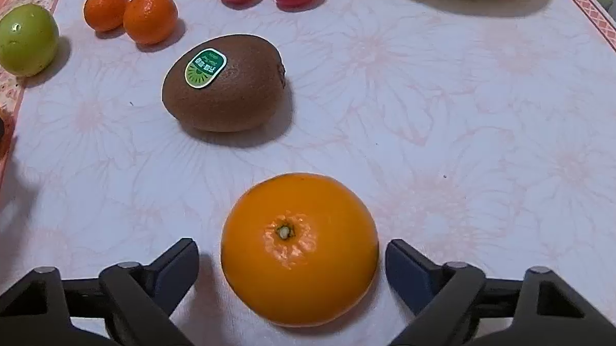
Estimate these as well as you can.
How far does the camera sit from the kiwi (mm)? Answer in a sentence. The estimated depth of the kiwi from the camera is 169 millimeters.
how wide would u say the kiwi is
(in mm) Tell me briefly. The breadth of the kiwi is about 60 millimeters.
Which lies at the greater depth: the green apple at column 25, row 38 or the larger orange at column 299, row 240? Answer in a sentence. Looking at the green apple at column 25, row 38 and the larger orange at column 299, row 240, the one further back is the green apple.
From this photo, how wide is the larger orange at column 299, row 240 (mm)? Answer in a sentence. The breadth of the larger orange at column 299, row 240 is about 51 millimeters.
